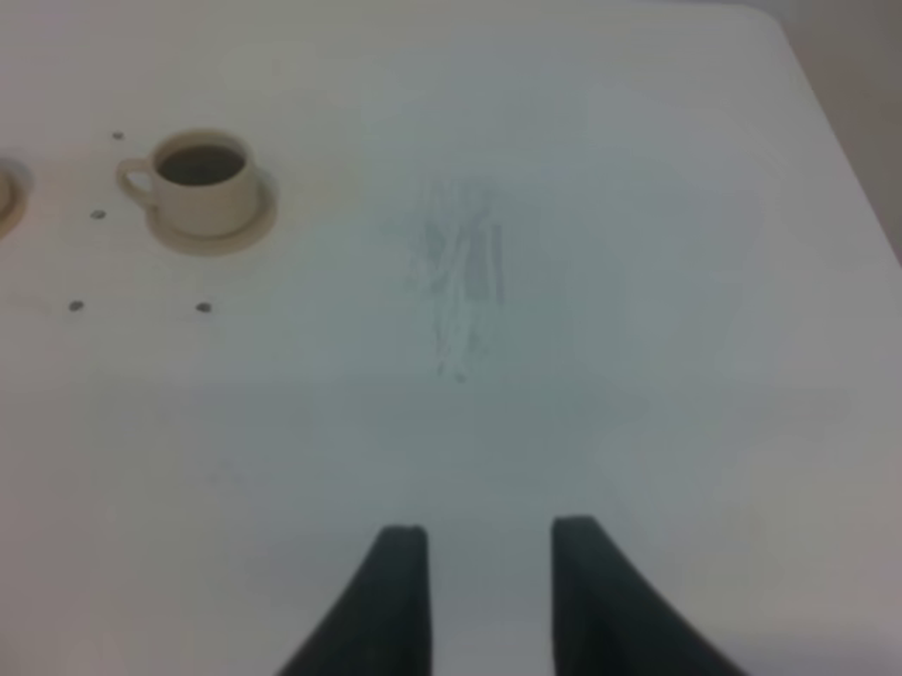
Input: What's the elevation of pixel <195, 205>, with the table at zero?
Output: 0.035 metres
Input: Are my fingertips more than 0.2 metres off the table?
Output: yes
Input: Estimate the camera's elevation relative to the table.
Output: 0.348 metres
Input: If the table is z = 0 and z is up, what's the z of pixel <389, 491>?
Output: 0.000 metres
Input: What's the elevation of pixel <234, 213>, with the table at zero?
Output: 0.022 metres
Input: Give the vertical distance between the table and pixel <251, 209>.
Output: 0.016 metres
